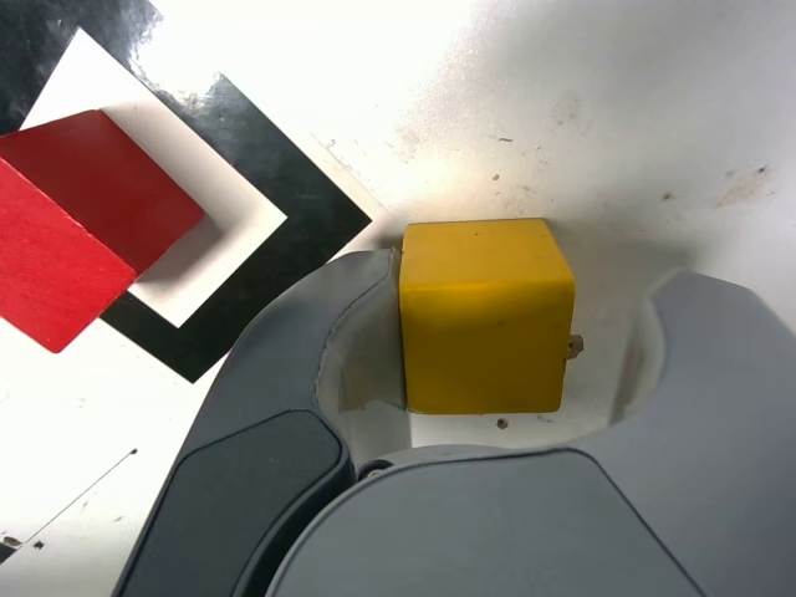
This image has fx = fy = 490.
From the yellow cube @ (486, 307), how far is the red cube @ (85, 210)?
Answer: 9.4 cm
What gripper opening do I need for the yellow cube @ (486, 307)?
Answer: 3.7 cm
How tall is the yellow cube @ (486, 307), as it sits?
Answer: 4.6 cm
